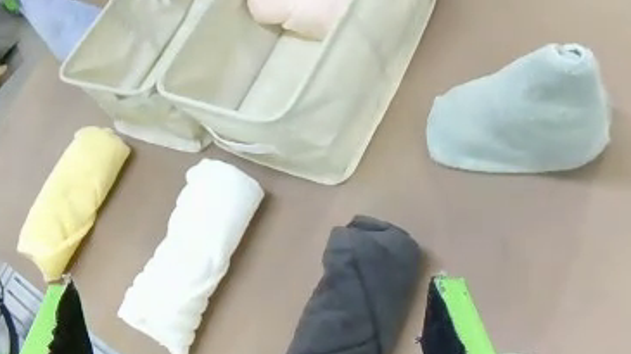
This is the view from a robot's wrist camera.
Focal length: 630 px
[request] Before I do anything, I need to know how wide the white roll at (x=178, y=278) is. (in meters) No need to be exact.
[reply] That'd be about 0.08 m.
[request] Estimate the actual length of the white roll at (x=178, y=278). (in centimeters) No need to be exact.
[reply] I'd say 21 cm.
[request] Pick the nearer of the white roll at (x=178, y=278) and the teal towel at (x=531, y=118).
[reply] The closer one is the teal towel.
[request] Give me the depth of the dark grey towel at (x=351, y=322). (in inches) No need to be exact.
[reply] The dark grey towel at (x=351, y=322) sits about 20 in away.
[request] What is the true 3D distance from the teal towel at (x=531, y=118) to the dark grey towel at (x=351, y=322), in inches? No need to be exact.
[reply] Around 9 in.
